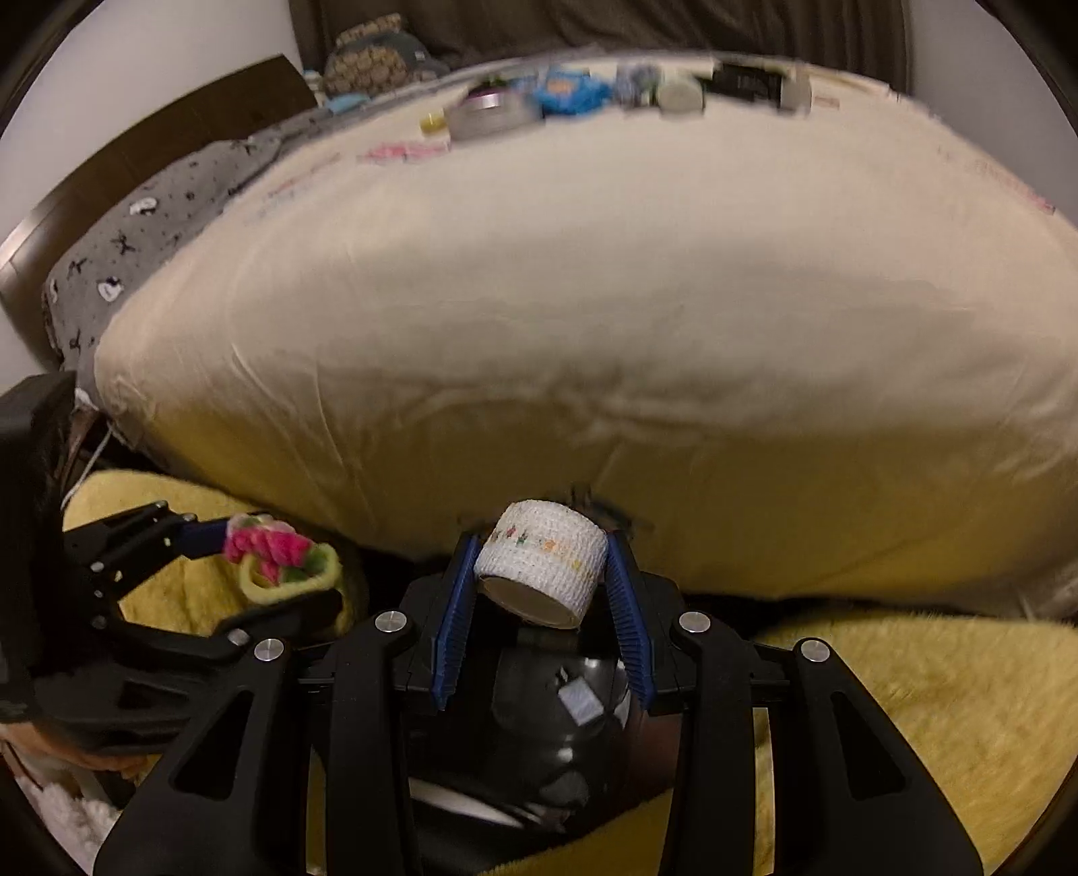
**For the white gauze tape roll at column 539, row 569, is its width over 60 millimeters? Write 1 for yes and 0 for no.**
0

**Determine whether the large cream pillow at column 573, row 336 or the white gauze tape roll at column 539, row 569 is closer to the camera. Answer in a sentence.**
The white gauze tape roll is closest.

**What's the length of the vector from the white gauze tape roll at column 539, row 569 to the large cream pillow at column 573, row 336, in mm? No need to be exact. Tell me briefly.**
Around 73 millimeters.

